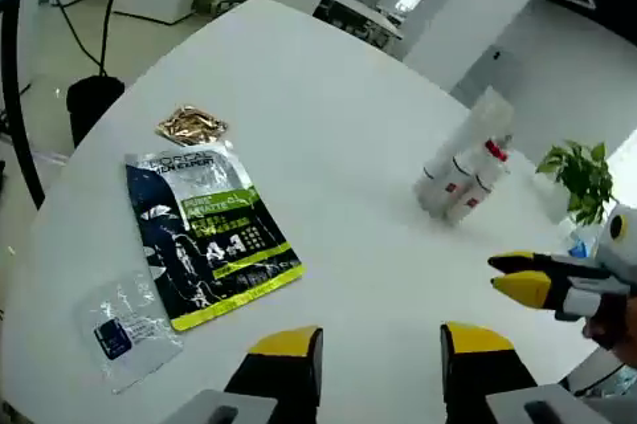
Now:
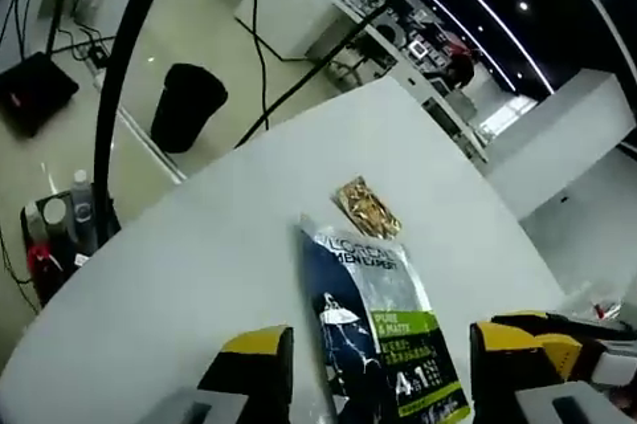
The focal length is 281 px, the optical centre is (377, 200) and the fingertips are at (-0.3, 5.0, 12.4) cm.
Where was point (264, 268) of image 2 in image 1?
[103, 200]
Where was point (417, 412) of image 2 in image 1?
[233, 273]
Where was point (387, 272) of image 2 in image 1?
[202, 167]
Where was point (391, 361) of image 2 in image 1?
[202, 234]
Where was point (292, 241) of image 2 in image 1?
[121, 176]
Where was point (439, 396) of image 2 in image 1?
[259, 258]
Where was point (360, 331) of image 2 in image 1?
[171, 217]
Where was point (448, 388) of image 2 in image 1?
[273, 251]
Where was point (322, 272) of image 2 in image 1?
[143, 187]
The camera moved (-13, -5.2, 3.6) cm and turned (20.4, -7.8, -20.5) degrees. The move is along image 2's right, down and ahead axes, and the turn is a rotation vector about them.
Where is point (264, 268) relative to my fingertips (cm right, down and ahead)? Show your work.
Same point in image 1: (103, 200)
Lens distortion: too large to triangulate
Depth ~ 13.3 cm
Right of the camera ~ -5.9 cm
Down from the camera ~ 3.5 cm
From the fingertips = (right, down, depth) - fingertips = (-5.9, 3.5, 13.3) - (-0.3, 5.0, 12.4) = (-5.6, -1.5, 0.9) cm
Would the fingertips close on that exact spot? no
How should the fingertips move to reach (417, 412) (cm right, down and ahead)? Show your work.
Same point in image 1: (233, 273)
Lens distortion: too large to triangulate
Depth ~ 13.6 cm
Right of the camera ~ 2.5 cm
Down from the camera ~ 13.1 cm
From the fingertips = (right, down, depth) - fingertips = (2.5, 13.1, 13.6) - (-0.3, 5.0, 12.4) = (2.8, 8.1, 1.2) cm
Would the fingertips close on that exact spot? no
